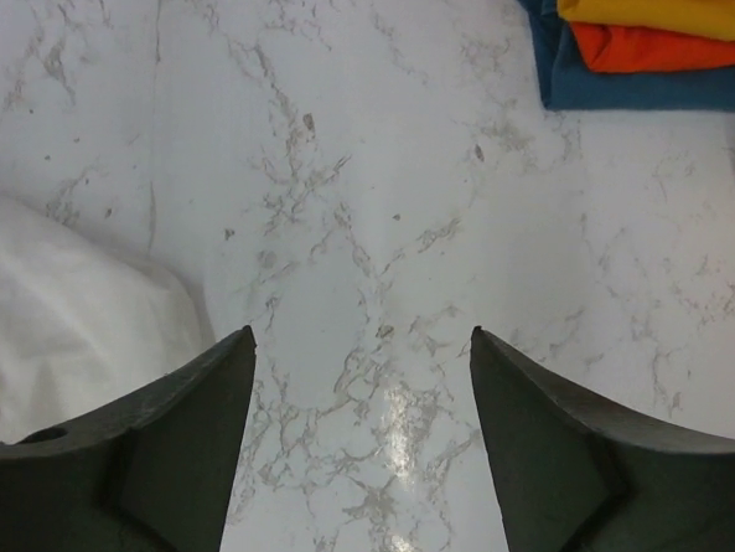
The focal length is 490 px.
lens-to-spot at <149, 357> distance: 29.4cm
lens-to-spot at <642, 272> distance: 35.7cm
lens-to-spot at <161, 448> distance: 8.2cm
